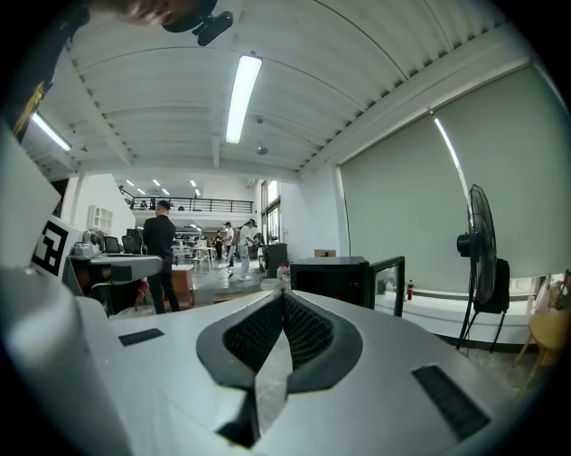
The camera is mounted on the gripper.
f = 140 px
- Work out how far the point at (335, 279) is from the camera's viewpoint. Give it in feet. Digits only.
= 2.3
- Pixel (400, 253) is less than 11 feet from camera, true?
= yes
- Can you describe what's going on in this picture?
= This is a wide fisheye view across a bright indoor space with a white ceiling, with a gripper's dark, textured jaws in the foreground. A person in dark clothes stands with their back to the camera near a desk on the left, and more people are further back. On the right, a black fan stands in front of large pale window blinds.
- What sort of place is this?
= An open indoor workspace, like an office or workshop
